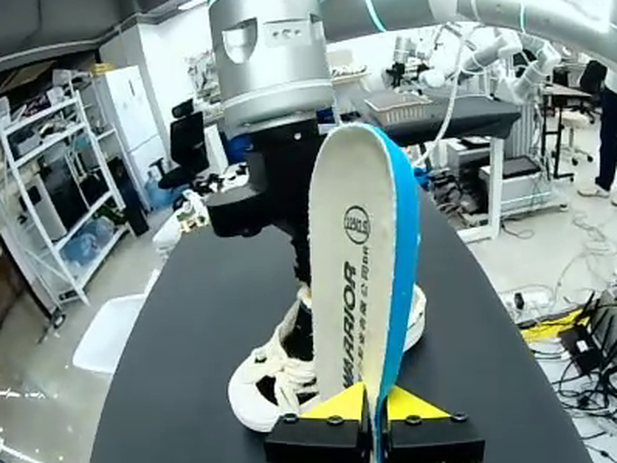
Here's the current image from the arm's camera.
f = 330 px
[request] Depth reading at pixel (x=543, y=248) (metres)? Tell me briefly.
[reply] Maybe 1.477 metres.
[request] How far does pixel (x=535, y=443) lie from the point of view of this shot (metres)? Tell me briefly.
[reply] Looks like 0.224 metres.
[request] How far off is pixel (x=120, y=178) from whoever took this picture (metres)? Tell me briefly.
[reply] 3.367 metres, roughly.
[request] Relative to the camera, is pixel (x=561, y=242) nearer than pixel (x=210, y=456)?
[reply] Nope
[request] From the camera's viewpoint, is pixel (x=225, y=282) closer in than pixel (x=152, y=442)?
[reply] Nope
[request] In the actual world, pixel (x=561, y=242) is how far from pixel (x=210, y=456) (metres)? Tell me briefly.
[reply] About 1.962 metres.
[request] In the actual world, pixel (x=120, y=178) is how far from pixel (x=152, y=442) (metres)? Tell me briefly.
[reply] Just about 3.717 metres.
